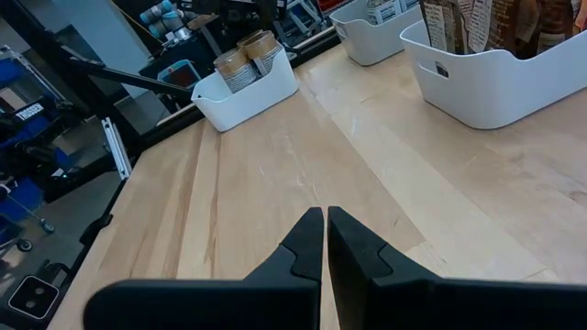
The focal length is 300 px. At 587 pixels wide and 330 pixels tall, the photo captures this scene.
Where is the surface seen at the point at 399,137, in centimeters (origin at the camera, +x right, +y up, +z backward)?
(11.5, 3.3, -32.6)

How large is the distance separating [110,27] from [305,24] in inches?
140.71

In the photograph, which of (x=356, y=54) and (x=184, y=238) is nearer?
(x=184, y=238)

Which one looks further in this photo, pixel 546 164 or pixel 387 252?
pixel 546 164

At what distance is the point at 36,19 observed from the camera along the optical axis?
564 mm

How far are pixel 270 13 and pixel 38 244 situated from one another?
3.812m

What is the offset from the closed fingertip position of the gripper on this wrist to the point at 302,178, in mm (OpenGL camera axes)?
(-2, 5, -240)

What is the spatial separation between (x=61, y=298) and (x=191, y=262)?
206 millimetres

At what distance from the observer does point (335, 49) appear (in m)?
0.667

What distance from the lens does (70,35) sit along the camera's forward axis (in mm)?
4719

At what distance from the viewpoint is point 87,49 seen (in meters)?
4.837

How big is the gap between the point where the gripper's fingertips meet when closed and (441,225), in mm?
153

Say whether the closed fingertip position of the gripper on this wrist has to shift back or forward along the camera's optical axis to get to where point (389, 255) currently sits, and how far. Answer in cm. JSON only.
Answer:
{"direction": "back", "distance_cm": 4.2}

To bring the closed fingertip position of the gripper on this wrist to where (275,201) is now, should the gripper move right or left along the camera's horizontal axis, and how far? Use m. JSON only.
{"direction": "left", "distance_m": 0.033}

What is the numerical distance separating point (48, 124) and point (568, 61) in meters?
0.959

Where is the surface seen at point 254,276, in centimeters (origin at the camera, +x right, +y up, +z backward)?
(-0.8, -2.2, -5.9)

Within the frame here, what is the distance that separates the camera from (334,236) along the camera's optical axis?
0.274 ft

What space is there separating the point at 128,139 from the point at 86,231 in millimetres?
272

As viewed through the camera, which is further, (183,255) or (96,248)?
(96,248)

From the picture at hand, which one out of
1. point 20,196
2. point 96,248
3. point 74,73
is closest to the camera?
point 96,248

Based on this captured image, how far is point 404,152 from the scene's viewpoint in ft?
0.995

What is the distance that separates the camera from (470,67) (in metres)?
0.238

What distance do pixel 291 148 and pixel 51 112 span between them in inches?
26.51

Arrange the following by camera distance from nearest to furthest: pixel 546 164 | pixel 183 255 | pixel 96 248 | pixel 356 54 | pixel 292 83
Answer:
pixel 546 164 < pixel 183 255 < pixel 96 248 < pixel 356 54 < pixel 292 83

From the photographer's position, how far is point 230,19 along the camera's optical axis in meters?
0.507

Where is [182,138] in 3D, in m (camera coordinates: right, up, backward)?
(-0.251, 0.062, -0.663)

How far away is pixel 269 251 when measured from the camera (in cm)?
28.2
